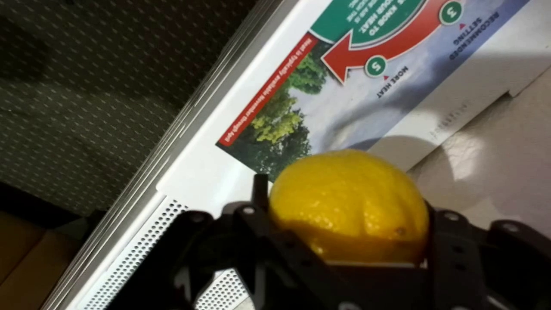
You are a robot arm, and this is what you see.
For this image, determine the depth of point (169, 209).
Looking through the camera, point (169, 209) is about 21.7 cm away.
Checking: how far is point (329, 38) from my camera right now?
In camera coordinates, point (329, 38) has a depth of 15.8 cm.
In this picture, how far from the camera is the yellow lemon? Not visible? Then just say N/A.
The estimated depth of the yellow lemon from the camera is 12.5 cm.
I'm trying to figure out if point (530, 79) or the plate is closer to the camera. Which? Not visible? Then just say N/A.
N/A
